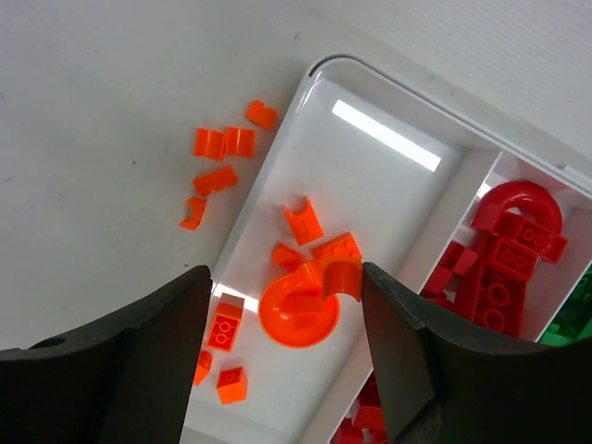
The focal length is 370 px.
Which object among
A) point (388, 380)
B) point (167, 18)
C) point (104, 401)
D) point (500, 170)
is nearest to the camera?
point (104, 401)

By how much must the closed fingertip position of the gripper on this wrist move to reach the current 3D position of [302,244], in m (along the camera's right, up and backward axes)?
(0.008, 0.008, -0.065)

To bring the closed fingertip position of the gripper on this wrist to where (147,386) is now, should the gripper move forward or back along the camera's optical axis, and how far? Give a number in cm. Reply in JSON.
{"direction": "back", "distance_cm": 6.3}

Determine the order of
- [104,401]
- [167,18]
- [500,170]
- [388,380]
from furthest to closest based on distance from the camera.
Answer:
1. [500,170]
2. [167,18]
3. [388,380]
4. [104,401]

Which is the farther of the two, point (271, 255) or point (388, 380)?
point (271, 255)

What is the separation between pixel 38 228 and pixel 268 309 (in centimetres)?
14.2

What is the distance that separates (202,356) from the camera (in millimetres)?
227

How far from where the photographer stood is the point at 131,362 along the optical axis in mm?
79

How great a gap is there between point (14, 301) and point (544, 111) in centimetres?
33.9

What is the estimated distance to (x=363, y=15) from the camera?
7.80 inches

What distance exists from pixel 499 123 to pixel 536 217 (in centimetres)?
6.0

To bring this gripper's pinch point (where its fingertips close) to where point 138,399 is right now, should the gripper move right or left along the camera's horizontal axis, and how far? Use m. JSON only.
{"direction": "left", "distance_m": 0.031}

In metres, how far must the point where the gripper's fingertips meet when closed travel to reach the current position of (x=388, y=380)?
0.060

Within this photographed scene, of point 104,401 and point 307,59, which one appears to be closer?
point 104,401

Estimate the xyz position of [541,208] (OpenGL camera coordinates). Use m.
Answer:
(0.140, 0.009, -0.208)

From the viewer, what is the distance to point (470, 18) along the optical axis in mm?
202

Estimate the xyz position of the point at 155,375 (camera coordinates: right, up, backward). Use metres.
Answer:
(-0.036, -0.038, -0.091)

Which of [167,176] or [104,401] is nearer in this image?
[104,401]

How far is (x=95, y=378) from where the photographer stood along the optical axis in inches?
2.56

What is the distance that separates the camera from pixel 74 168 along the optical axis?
0.204 meters

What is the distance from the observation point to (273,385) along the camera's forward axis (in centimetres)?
23.9

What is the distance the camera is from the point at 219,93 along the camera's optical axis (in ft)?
0.660

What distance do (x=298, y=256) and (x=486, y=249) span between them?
0.355ft

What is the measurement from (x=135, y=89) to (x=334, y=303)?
163 millimetres

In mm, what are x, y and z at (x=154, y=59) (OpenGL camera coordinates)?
(-77, 89, -195)

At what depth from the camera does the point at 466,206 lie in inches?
7.69

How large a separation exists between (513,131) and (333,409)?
207 millimetres
